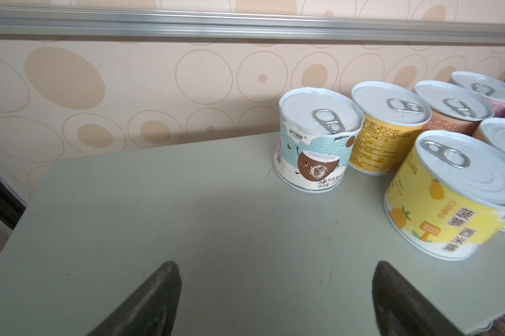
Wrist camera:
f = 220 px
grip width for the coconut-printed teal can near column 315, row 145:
2.3 inches.
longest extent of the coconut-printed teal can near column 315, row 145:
3.7 inches.
